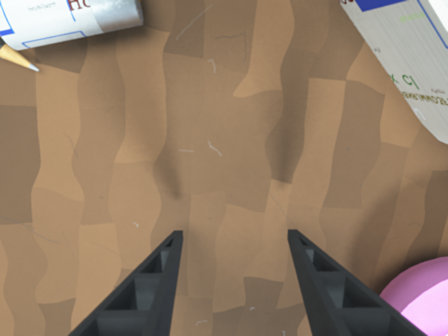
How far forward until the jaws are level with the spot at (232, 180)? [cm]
Around 2.0 cm.

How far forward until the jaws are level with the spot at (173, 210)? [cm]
Around 1.7 cm.

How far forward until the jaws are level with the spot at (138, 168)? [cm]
Around 1.6 cm.

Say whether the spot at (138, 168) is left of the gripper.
Yes.

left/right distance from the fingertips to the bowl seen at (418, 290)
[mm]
82 mm to the right.

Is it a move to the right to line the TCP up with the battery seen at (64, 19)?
No.

